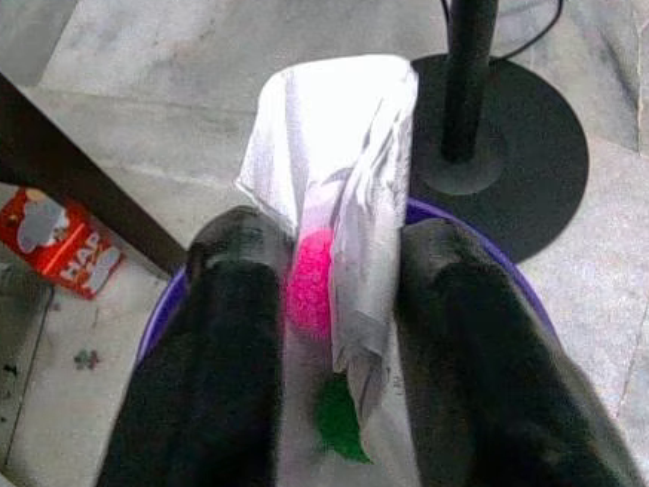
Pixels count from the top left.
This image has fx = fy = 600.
depth of the surface at (511, 8) -> ~782 millimetres
More than 41 millimetres between the camera and the crumpled white wrapper at pixel (330, 134)? -> yes
The surface at (495, 106) vs the surface at (23, 172): is the first one farther from the camera? -> yes
depth from camera for the surface at (599, 297) -> ~658 millimetres
Estimate how far from the lens the surface at (282, 95) is. -> ~104 millimetres
Tell me which of the surface at (545, 54) and the surface at (119, 224) is more distant from the lens. -> the surface at (545, 54)
Could you work out the distance between the surface at (511, 8) and the surface at (282, 95)? -> ~774 millimetres
